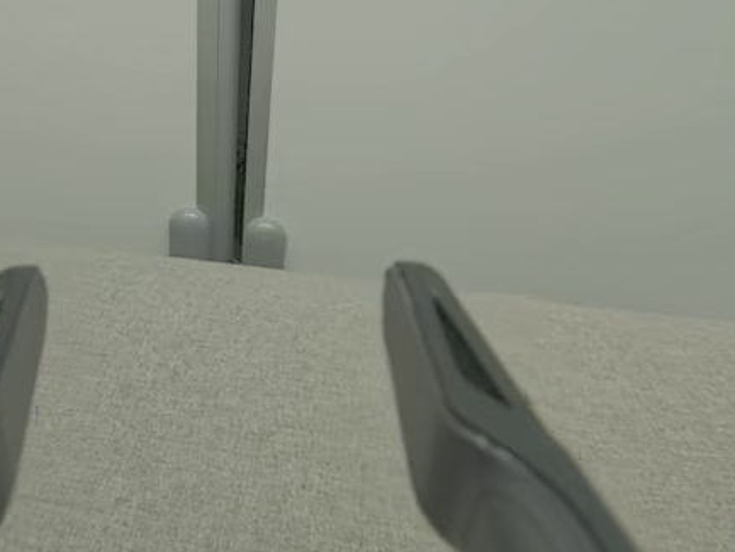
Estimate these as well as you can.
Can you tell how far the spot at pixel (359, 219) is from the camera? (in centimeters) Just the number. 76.1
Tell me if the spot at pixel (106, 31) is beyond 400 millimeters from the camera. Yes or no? yes
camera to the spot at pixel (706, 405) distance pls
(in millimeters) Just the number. 388
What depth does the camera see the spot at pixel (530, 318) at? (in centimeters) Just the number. 43.5
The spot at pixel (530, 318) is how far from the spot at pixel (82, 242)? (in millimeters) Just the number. 485
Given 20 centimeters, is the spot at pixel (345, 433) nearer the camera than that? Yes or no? no
